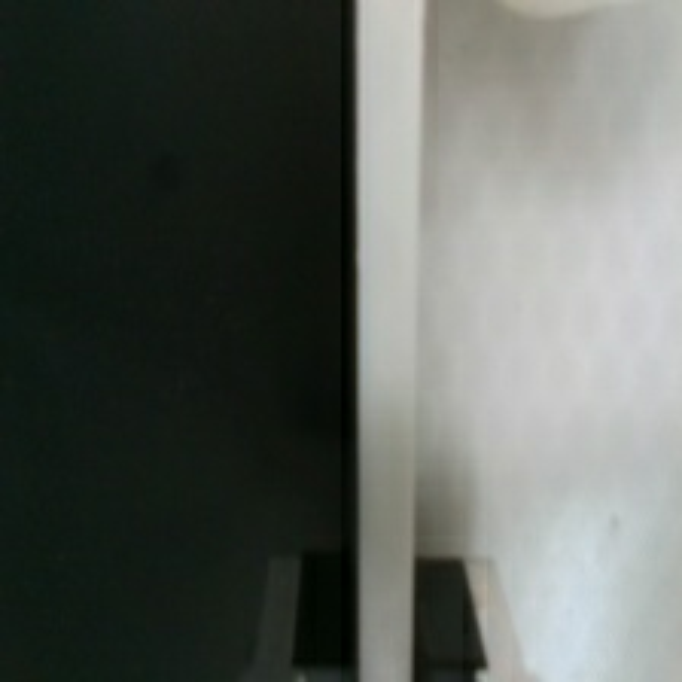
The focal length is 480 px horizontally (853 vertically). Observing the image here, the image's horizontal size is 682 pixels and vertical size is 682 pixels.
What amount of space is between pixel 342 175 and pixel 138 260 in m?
0.039

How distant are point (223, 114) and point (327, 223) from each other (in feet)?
0.068

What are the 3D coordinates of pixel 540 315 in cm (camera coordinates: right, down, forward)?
(2.8, -0.2, 7.0)

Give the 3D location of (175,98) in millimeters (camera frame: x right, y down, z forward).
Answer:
(-30, -23, 83)

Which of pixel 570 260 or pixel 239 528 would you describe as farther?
pixel 239 528

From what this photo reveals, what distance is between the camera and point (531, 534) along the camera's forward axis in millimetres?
76

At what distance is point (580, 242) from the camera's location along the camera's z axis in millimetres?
72

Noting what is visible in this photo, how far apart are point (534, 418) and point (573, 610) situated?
2.1 centimetres

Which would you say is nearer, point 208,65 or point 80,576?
point 208,65

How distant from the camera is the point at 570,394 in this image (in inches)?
2.81

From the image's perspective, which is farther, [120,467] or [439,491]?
[120,467]

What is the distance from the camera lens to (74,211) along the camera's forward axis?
0.291 ft

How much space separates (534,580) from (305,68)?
6.0 cm

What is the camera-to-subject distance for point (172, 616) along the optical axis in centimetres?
10.3

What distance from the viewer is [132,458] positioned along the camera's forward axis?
3.81 inches

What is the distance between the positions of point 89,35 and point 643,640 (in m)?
0.110

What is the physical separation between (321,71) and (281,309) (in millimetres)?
25

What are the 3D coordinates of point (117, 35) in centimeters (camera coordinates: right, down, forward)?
(-3.9, -2.9, 8.3)

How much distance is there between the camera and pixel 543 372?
0.233ft

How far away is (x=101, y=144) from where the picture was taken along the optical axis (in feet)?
0.283

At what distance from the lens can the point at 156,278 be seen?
9.0cm
